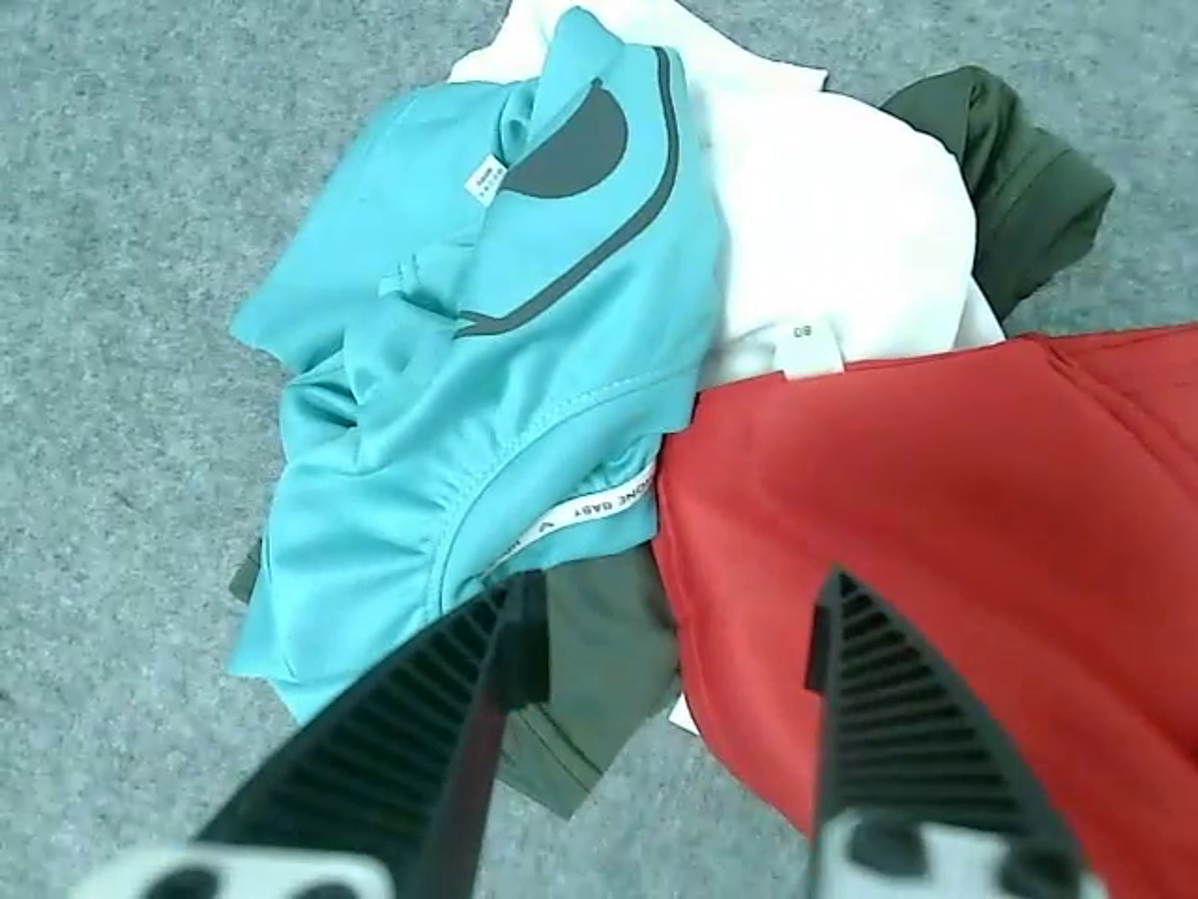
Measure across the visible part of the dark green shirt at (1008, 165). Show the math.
Physical span ≈ 7.5 cm
Opposite edges: (957, 70), (1065, 269)
Span in pixels = √((1065 − 957)² + (269 − 70)²) = 226 px
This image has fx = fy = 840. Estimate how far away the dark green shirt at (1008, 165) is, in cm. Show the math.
Depth = focal length × physical span ÷ span in pixels = 840 × 7.5 ÷ 226 = 27.9 cm
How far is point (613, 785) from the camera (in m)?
0.286
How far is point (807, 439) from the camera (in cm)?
23.1
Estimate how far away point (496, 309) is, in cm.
21.2
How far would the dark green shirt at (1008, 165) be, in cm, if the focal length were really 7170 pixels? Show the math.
Depth = focal length × physical span ÷ span in pixels = 7170 × 7.5 ÷ 226 = 237.9 cm
